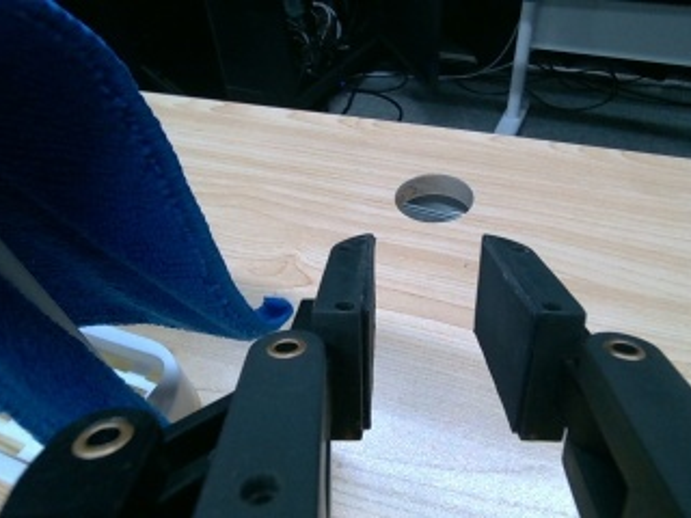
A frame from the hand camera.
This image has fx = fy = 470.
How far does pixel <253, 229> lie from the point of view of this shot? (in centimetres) Roughly 29.7 centimetres.
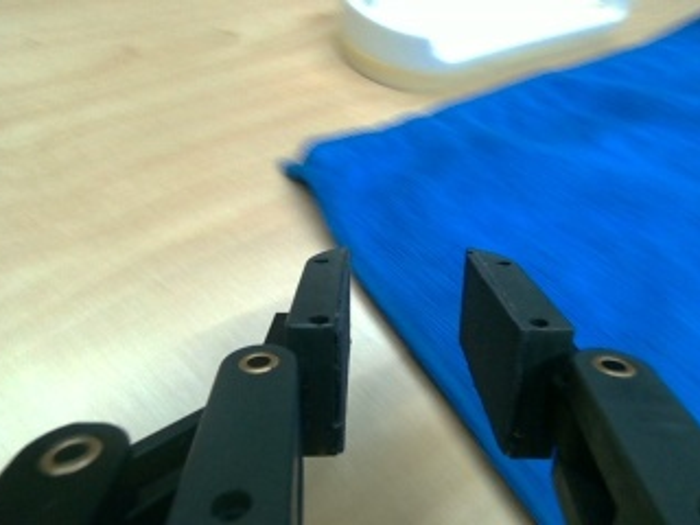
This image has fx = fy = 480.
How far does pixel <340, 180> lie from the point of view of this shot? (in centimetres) Roughly 16.1 centimetres.
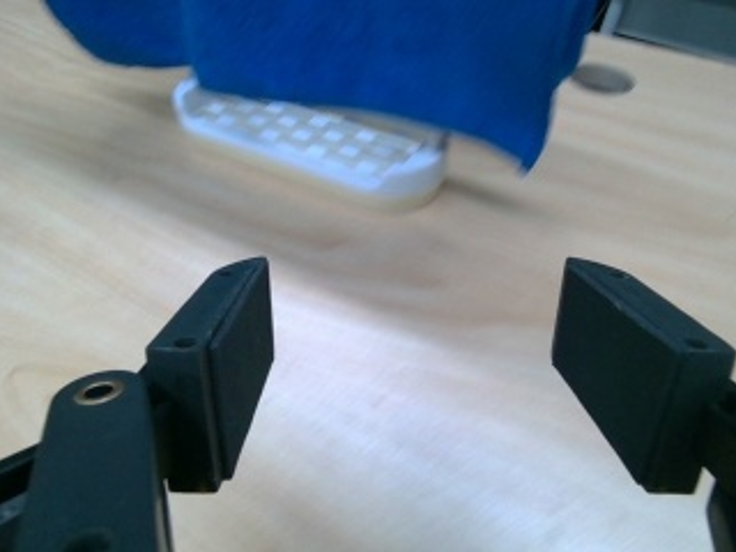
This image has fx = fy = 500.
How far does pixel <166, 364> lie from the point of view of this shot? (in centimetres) Roughly 7.1 centimetres.
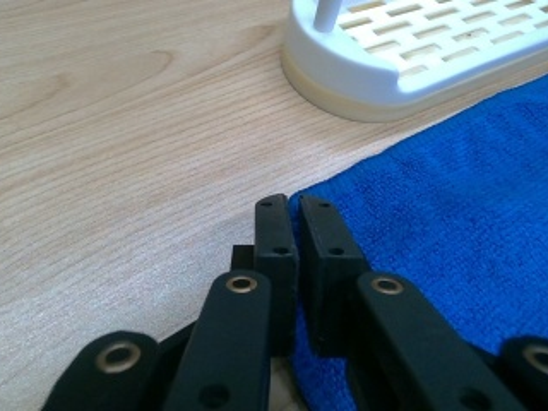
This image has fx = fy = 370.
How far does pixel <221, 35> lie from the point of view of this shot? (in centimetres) Roughly 16.2 centimetres.
